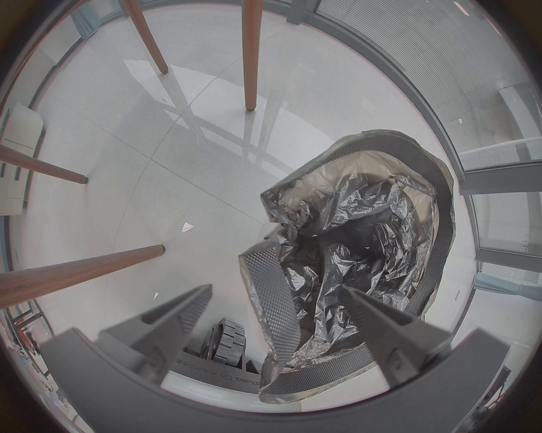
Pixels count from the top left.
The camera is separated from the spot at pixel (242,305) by 34.2 cm.
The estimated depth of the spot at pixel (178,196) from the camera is 31.2 cm.
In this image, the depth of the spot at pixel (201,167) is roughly 31.9 cm.
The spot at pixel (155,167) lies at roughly 29.9 cm from the camera.
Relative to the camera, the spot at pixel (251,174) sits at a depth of 33.9 cm.
